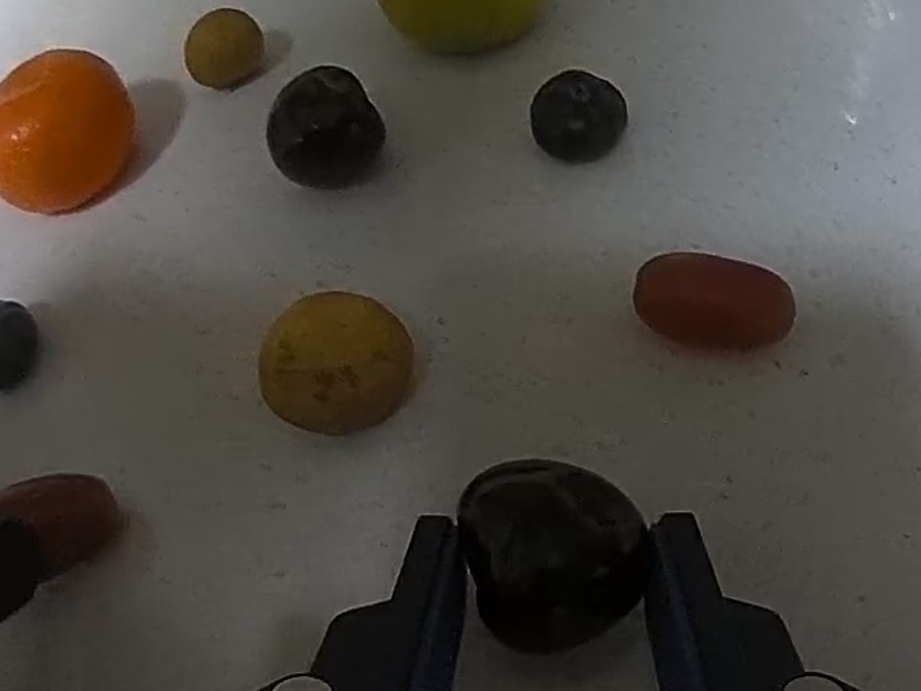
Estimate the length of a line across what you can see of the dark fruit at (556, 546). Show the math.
Physical size: about 2.8 cm
Opposite edges: (532, 459), (583, 643)
Size in the image = sqrt((583 - 532)^2 + (643 - 459)^2) = 191 px
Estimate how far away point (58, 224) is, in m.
0.195
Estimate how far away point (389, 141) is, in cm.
19.8
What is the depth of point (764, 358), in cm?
15.4
